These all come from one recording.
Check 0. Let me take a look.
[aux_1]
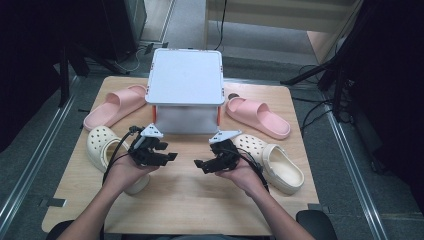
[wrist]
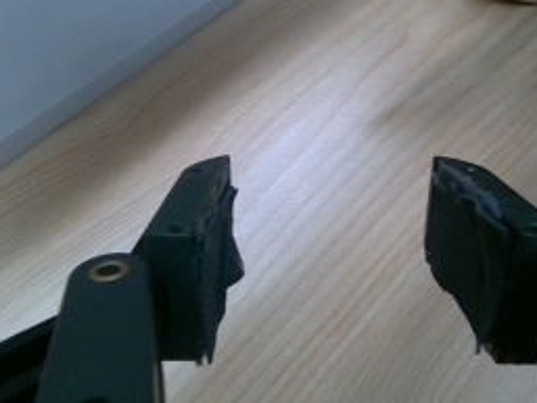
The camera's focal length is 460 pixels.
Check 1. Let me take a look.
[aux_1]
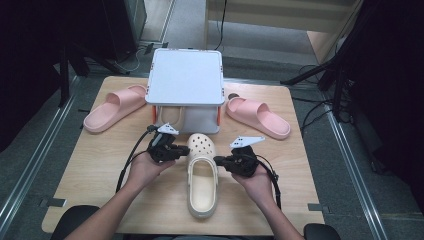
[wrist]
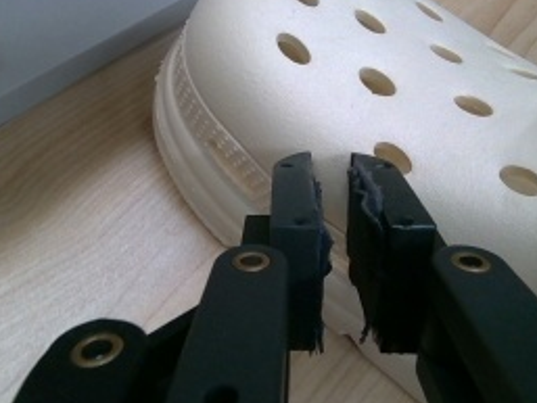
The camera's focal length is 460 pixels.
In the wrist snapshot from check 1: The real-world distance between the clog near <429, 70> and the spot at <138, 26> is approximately 12 cm.
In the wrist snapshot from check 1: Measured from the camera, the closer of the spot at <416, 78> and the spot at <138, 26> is the spot at <416, 78>.
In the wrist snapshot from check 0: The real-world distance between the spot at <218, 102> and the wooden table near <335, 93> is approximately 6 cm.
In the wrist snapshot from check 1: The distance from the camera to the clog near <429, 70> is 10 cm.
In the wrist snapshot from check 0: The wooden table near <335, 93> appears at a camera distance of 21 cm.
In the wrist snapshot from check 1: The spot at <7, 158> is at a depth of 15 cm.
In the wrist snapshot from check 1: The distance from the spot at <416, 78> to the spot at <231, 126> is 4 cm.
